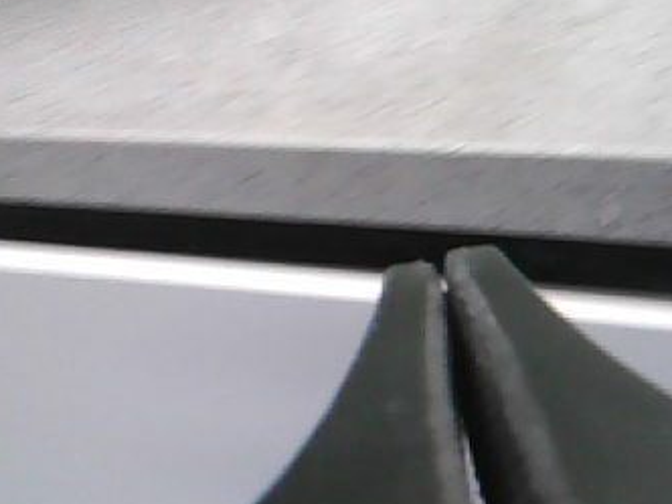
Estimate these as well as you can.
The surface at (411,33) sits 48.4 centimetres from the camera.
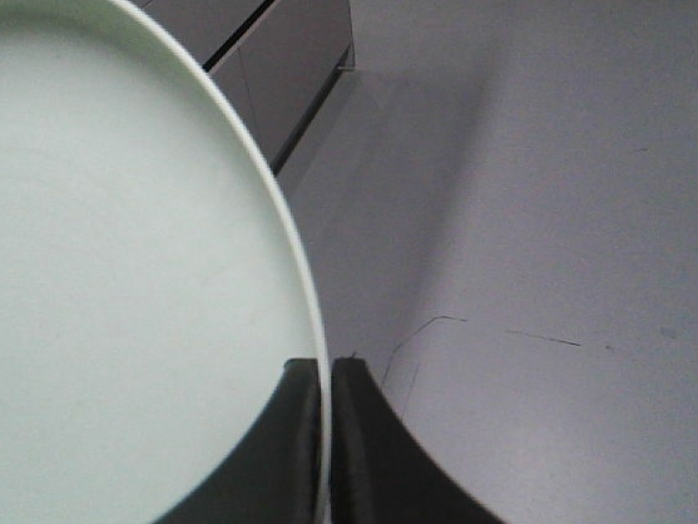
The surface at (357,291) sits 142.5 centimetres from the camera.
